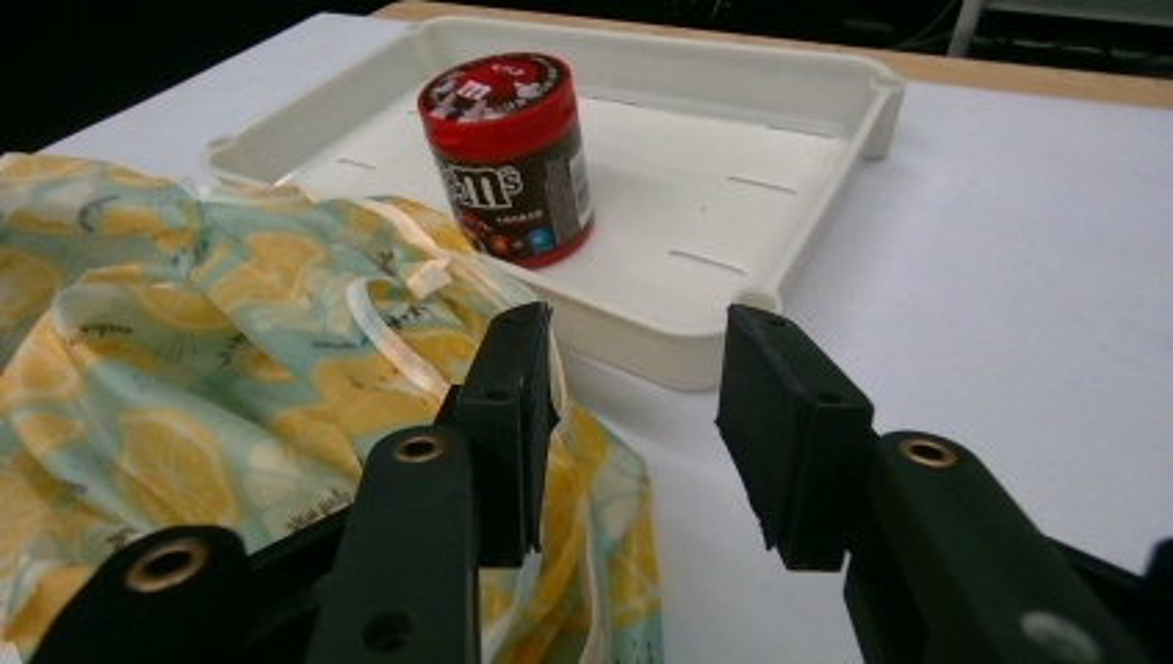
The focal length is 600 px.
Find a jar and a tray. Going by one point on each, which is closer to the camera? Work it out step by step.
Jar: pixel (510, 153), depth ≈ 23.2 cm
Tray: pixel (814, 95), depth ≈ 31.7 cm
Comparison: 23.2 < 31.7
Answer: jar
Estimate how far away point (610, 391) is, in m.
0.23
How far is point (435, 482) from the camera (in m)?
0.07
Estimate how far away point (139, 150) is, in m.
0.43
